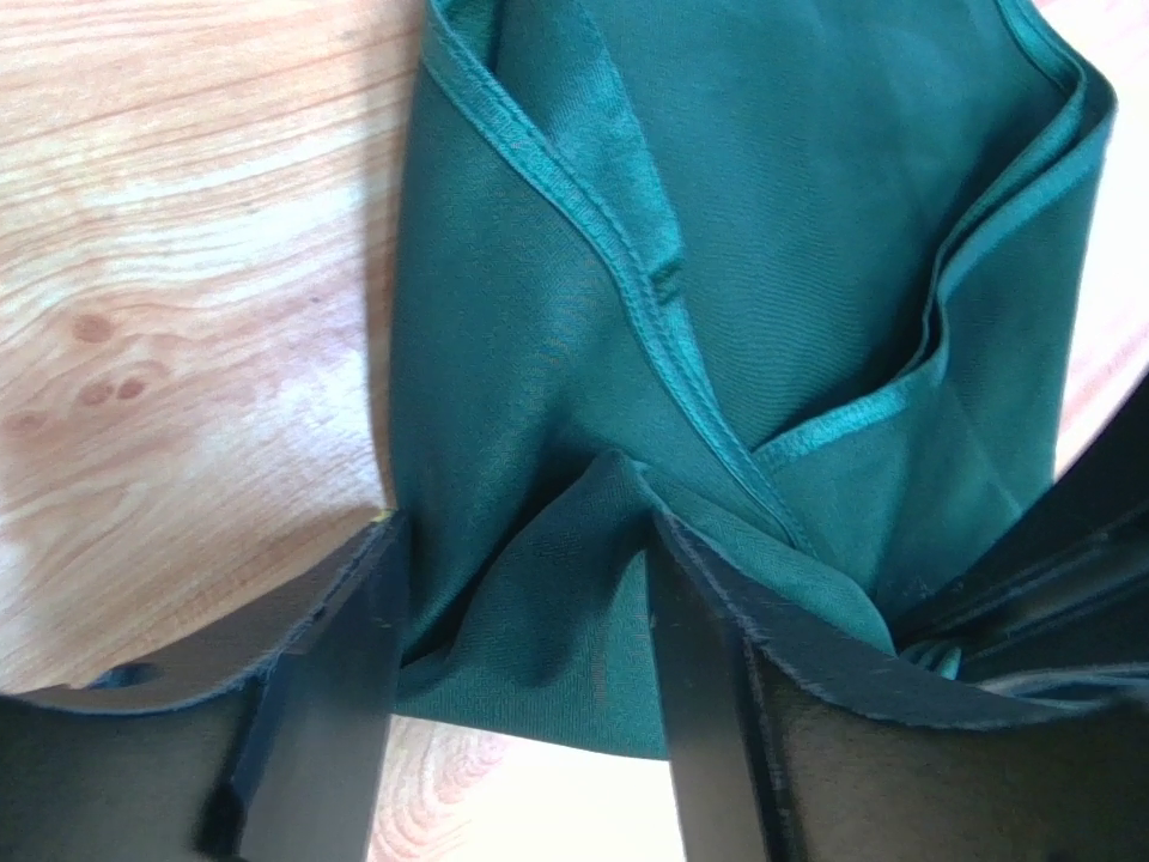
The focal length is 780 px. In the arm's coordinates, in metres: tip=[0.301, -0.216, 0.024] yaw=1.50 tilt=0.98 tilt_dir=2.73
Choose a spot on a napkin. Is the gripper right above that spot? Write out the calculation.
Napkin: at (764, 232)
Going straight down, the gripper lands at: (523, 536)
Offset right in the image ≈ 0.071 m
Offset up in the image ≈ 0.072 m
Image right, in the arm's axes = (cos(yaw), sin(yaw)) = (cos(1.50), sin(1.50)) = (0.071, 0.997)
Image up, in the arm's axes = (-sin(yaw), cos(yaw)) = (-0.997, 0.071)
Move = offset right · image right + offset up · image up = 0.071 · (0.071, 0.997) + 0.072 · (-0.997, 0.071) = (-0.067, 0.076) m
Goal = tip + move = (0.301, -0.216) + (-0.067, 0.076) = (0.234, -0.140) m
Distance to move = √((-0.067)² + 0.076²) = 0.101 m
Lined up (within 0.02 m)? 0.101 ≥ 0.02, so no
